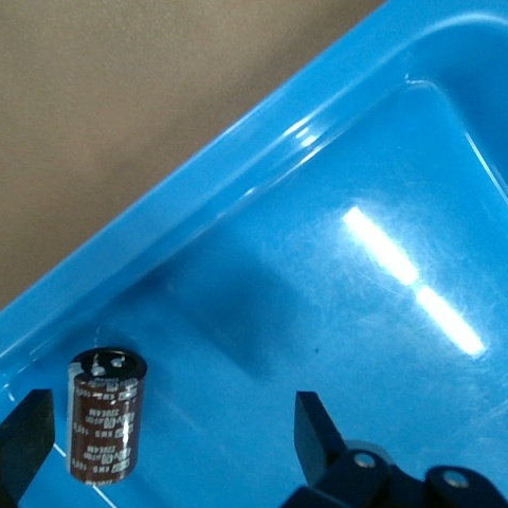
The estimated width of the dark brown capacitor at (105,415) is 2.8 cm.
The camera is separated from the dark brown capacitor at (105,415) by 15.1 cm.
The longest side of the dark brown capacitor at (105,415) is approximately 5.3 cm.
